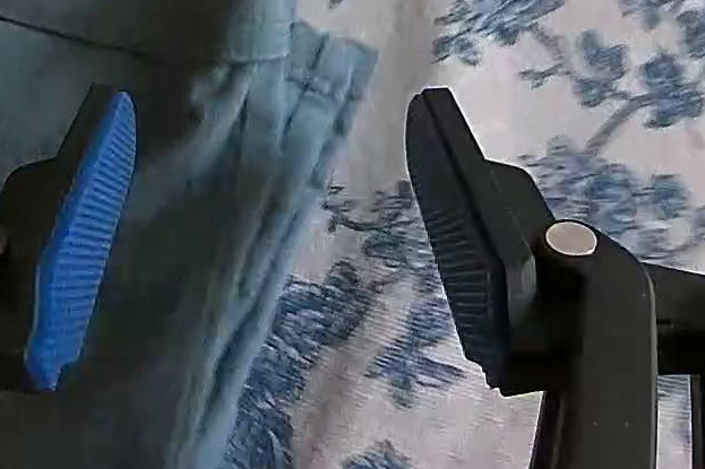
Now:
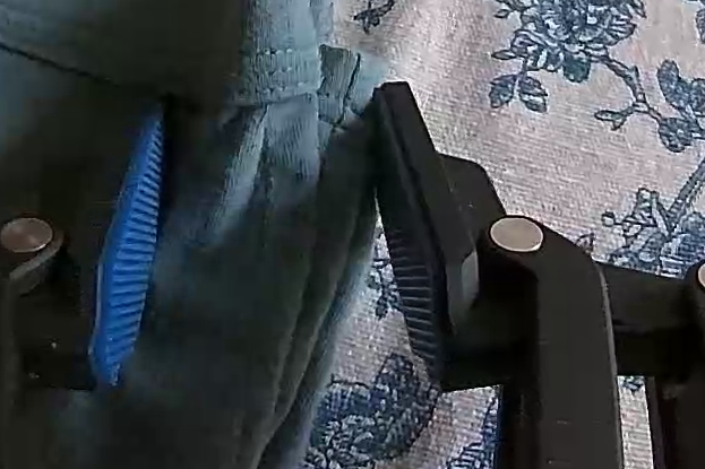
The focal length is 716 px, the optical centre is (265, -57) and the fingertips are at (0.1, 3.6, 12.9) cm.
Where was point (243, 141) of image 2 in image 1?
[223, 91]
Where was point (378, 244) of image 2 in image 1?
[333, 176]
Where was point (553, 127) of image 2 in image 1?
[483, 80]
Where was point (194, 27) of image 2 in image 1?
[188, 7]
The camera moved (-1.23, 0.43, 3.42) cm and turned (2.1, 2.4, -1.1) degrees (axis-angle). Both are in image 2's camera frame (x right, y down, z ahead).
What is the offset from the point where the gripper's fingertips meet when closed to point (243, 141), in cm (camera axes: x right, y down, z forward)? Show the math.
Match in image 1: (223, 91)
Lens distortion: small
Without the rotation = (223, 91) rotated by (-2.1, -2.4, 1.1) degrees = (189, 118)
Shift in x = 189 − 243 = -54 px
Pixels from centre = 189 − 265 = -76 px
Depth = (focal length × move right − pixels from centre × move ahead) / shift = (716 × (-1.23) − (-76) × 3.42) / (-54) = (-880.68 − (-259.92)) / (-54) = -620.76 / (-54) = 11.5 cm
Right of the camera = (x − centre x) × depth / focal length = (243 − 265) × 11.5 / 716 = -0.4 cm
Down from the camera = (y − centre y) × depth / focal length = (141 − (-57)) × 11.5 / 716 = 3.2 cm
Offset = (right, down, depth) − fingertips = (-0.4, 3.2, 11.5) − (0.1, 3.6, 12.9) = (-0.5, -0.4, -1.4) cm
Between the fingers? yes
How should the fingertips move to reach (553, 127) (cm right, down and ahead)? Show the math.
Match in image 1: (483, 80)
Lens distortion: too large to triangulate
Depth ≈ 12.8 cm
Right of the camera ≈ 5.6 cm
Down from the camera ≈ 3.6 cm
Offset = (right, down, depth) − fingertips = (5.6, 3.6, 12.8) − (0.1, 3.6, 12.9) = (5.5, 0.0, -0.1) cm
Between the fingers? no
